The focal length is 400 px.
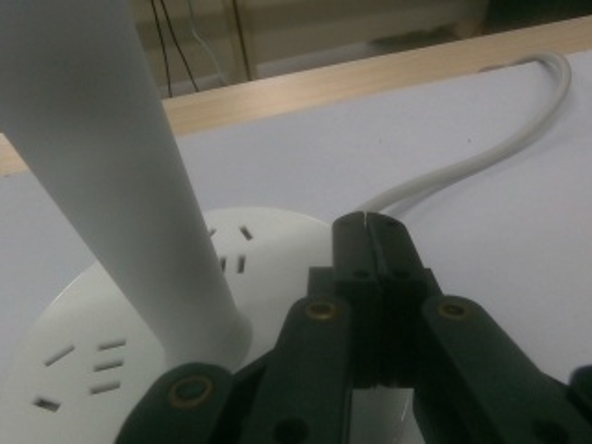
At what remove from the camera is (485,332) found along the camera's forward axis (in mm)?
63

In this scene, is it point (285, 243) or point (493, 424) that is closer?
point (493, 424)

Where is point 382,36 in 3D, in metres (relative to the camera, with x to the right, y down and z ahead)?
(0.306, -0.660, 1.401)

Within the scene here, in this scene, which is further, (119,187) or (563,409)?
(119,187)

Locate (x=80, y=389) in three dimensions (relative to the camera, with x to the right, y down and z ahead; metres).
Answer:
(-0.057, 0.045, 0.111)

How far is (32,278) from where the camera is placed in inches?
7.21

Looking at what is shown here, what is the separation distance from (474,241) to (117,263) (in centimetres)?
14.2

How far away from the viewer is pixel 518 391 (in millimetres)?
51

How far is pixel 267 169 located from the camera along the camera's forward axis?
21.8cm

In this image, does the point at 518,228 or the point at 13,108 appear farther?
the point at 518,228

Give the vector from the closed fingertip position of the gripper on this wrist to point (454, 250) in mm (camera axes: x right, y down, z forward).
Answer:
(49, 5, 54)

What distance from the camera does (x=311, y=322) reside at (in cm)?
6.8

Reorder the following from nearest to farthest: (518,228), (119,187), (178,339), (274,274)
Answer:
(119,187) → (178,339) → (274,274) → (518,228)

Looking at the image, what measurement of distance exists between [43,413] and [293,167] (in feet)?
0.488

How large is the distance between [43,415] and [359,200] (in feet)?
0.468

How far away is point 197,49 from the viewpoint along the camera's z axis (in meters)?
1.242

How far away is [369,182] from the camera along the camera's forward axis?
203 millimetres

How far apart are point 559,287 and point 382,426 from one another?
0.342 ft

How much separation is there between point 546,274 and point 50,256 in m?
0.215

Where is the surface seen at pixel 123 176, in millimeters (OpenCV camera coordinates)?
(-28, -7, 68)

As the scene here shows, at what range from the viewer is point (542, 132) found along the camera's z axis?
0.219 m

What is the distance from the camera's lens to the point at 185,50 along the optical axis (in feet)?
4.047

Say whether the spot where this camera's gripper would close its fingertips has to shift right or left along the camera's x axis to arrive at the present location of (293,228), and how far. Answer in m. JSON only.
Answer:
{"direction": "left", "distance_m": 0.019}

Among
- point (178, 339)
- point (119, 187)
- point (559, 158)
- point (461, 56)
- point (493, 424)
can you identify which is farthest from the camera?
point (461, 56)

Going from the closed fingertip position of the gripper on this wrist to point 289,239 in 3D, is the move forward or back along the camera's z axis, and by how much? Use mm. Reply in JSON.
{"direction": "forward", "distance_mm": 29}

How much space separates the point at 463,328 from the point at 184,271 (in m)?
0.056

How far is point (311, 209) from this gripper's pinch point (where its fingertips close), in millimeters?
82
